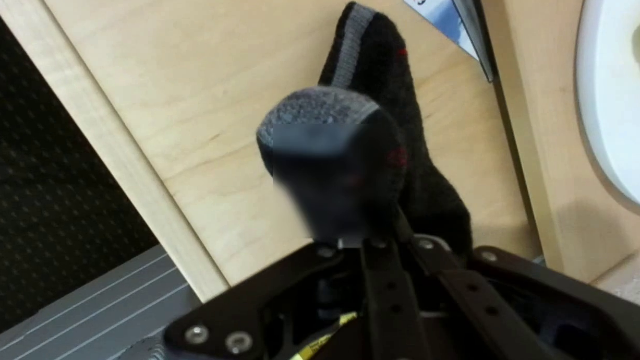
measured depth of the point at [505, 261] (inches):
5
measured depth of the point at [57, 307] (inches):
27
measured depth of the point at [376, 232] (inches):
5
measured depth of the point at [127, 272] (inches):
28
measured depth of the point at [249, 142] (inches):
9
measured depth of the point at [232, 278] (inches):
10
